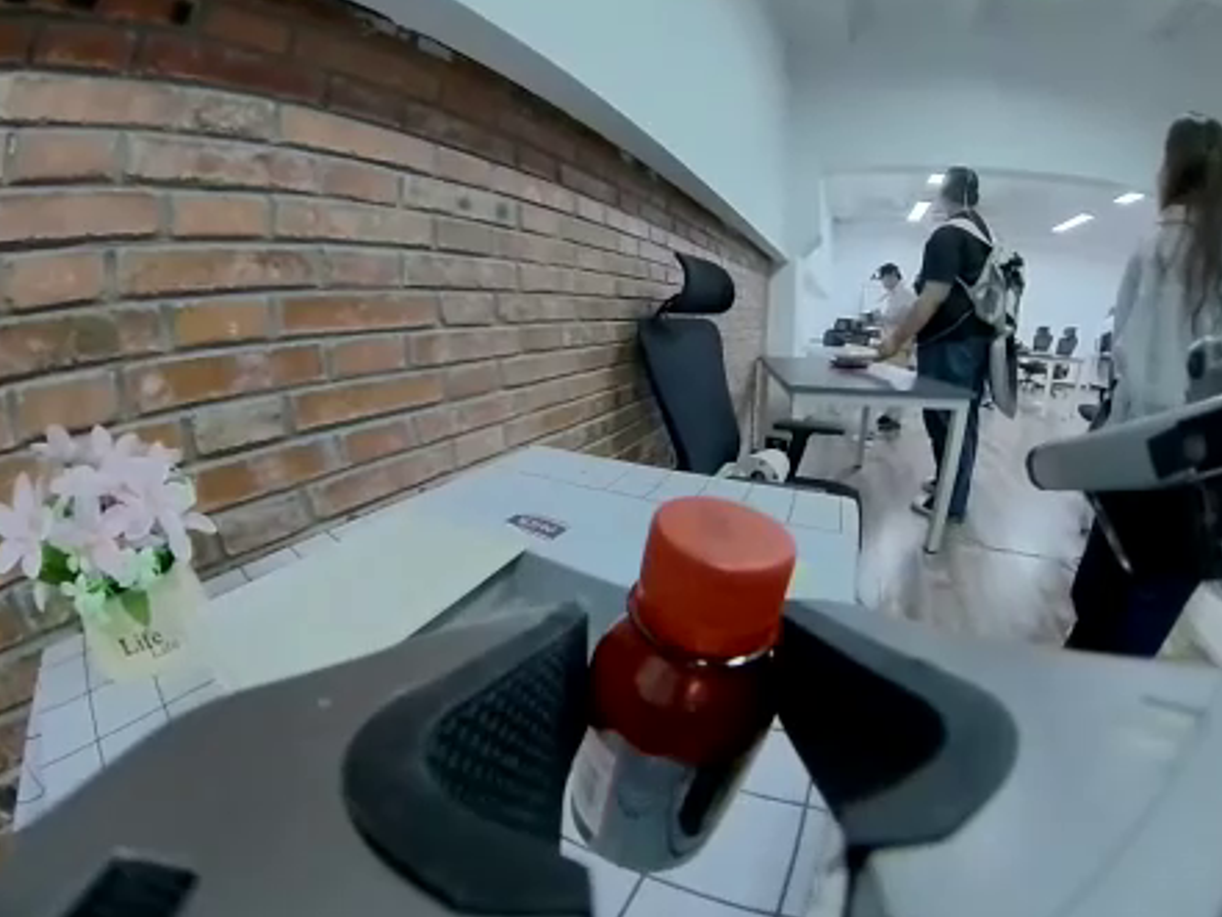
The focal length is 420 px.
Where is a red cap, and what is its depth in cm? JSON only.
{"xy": [713, 577], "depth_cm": 8.1}
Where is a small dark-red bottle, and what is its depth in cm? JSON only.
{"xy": [683, 705], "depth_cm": 8.6}
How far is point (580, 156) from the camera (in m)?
0.877
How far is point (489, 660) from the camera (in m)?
0.074
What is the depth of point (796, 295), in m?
2.808
